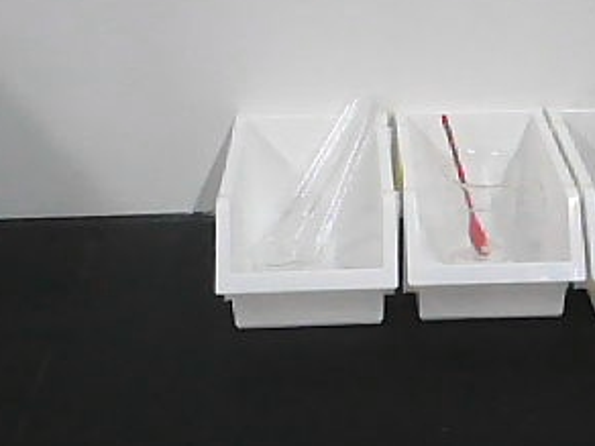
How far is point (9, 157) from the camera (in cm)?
103.5
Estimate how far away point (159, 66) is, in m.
0.993
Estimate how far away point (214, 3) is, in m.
0.971
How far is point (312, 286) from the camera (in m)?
0.852
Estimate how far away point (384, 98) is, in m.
1.029
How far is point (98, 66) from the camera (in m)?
0.993
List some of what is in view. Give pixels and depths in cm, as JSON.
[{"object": "clear glass tubes", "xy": [300, 229], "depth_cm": 99.7}, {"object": "small beaker in bin", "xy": [488, 206], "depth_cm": 101.3}, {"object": "red glass dropper", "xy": [477, 233], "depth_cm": 98.5}]
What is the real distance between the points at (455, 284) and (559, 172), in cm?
15.2
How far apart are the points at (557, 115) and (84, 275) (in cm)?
49.5
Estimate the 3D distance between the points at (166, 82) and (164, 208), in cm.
14.3
